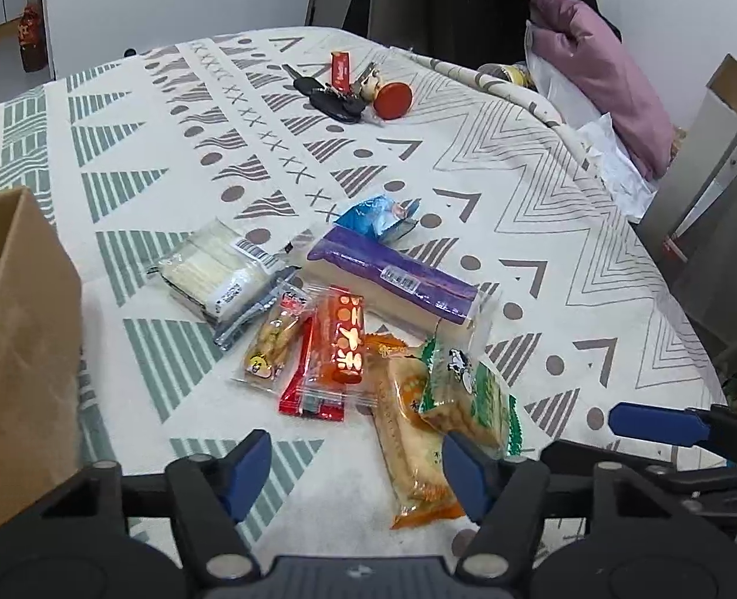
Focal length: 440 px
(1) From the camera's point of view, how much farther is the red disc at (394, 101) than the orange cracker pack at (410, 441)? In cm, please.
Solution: 21.1
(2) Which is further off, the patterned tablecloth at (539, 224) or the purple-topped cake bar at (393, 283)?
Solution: patterned tablecloth
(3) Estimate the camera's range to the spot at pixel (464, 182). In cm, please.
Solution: 38.3
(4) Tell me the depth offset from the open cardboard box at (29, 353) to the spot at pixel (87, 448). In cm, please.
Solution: 4.8
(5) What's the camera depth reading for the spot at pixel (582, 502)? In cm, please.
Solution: 8.3
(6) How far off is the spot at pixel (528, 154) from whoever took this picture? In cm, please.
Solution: 39.0
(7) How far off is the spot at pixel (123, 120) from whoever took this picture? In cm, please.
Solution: 35.7
